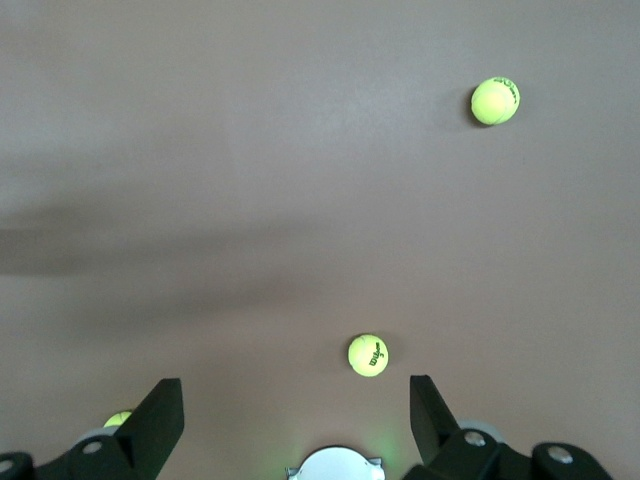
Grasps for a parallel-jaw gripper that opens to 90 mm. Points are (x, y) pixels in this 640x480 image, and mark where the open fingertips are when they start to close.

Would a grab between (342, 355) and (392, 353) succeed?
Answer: Yes

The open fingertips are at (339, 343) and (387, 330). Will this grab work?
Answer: No

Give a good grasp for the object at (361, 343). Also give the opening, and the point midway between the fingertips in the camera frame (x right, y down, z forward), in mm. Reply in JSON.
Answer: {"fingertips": [[343, 358], [391, 346]], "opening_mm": 86, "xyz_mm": [77, 192, 667]}

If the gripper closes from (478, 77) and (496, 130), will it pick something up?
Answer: Yes

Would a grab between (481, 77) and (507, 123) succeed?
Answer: Yes

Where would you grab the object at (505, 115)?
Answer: [[486, 73], [497, 130]]

